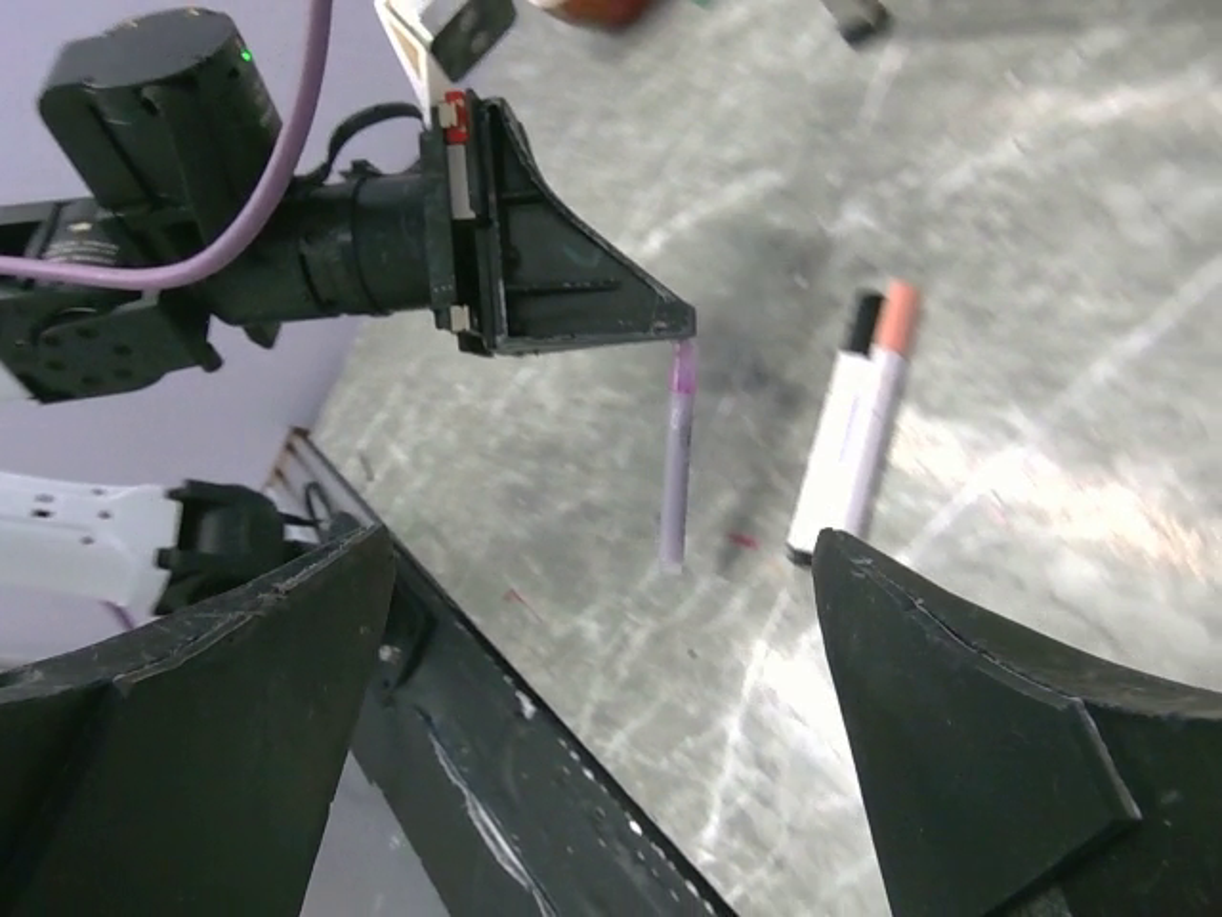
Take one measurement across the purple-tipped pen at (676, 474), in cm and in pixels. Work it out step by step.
Real size ≈ 10.9 cm
Endpoints: (670, 570), (685, 341)
Size in pixels = √((685 - 670)² + (570 - 341)²) = 229 px
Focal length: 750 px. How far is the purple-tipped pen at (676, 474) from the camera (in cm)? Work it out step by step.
Distance = focal length · real size / size in pixels = 750 · 10.9 / 229 = 35.7 cm
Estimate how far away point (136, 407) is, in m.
0.69
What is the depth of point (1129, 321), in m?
0.26
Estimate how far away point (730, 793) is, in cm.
31.0
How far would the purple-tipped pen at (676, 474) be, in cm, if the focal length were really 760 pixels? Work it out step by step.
Distance = focal length · real size / size in pixels = 760 · 10.9 / 229 = 36.2 cm
